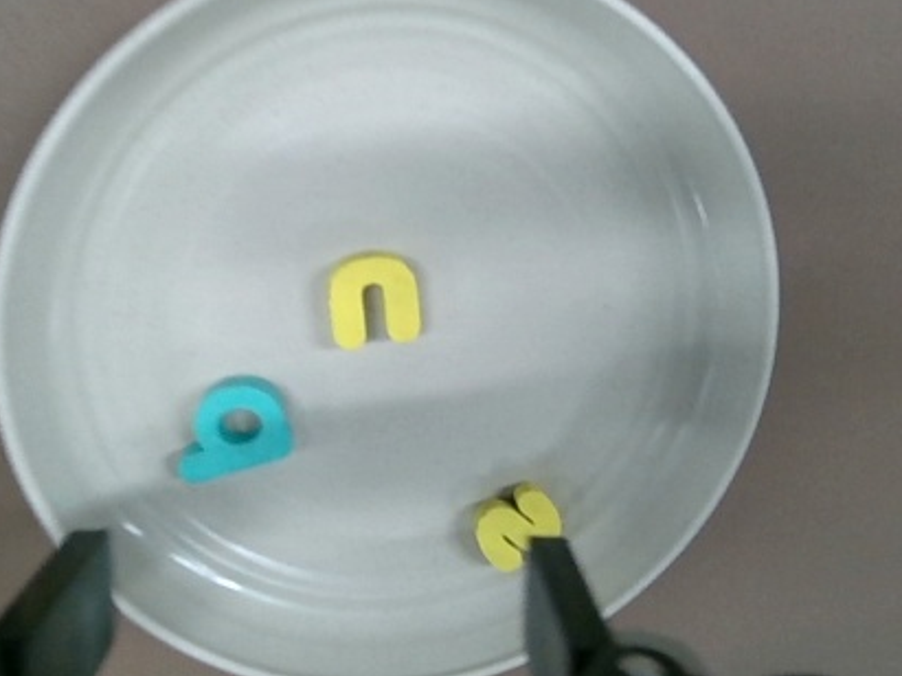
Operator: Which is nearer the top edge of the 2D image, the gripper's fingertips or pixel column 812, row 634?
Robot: The gripper's fingertips.
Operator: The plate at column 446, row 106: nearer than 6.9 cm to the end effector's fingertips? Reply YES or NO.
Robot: NO.
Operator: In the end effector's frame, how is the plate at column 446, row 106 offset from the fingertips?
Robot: 2.8 cm to the right; 9.2 cm up; 6.7 cm forward.
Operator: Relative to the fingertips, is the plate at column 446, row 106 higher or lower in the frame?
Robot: Higher.
